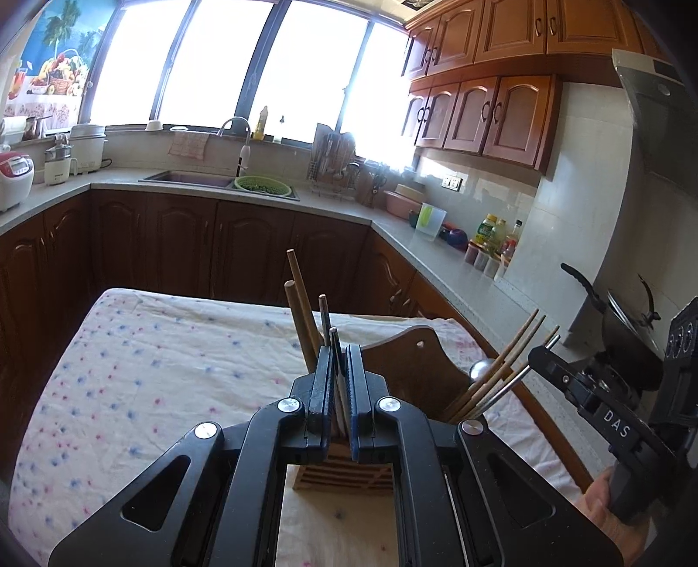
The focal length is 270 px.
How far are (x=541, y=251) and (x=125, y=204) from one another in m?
1.675

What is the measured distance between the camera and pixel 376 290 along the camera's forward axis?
1118 millimetres

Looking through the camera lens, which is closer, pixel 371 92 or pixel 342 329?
pixel 342 329

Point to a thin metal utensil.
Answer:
[335,349]

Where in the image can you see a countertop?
(436, 257)

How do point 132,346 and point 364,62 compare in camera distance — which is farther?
point 364,62

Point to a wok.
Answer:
[628, 314]

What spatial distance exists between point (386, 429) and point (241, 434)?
0.044m

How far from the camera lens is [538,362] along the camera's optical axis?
0.148 metres

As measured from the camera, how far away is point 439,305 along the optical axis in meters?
0.729

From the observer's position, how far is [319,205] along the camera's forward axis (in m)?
1.228

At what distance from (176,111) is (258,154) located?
2.489 feet

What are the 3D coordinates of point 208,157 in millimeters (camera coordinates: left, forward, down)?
(770, 1361, -780)

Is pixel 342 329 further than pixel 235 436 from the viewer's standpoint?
Yes

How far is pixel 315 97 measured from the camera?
1.499 m

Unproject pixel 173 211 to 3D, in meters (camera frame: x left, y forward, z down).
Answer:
(0.718, 1.006, -0.331)

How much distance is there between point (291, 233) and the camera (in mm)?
1195

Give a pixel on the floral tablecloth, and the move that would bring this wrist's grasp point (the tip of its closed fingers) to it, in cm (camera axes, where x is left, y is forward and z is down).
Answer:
(153, 367), offset (24.3, 15.7, 7.2)

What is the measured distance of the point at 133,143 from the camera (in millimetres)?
1186

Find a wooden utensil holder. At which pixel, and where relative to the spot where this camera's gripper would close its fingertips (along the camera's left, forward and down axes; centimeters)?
(410, 371), offset (-6.3, 8.3, 3.7)

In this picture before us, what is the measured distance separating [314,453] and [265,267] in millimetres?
1233

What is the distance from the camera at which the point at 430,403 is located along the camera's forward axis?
22.2 centimetres
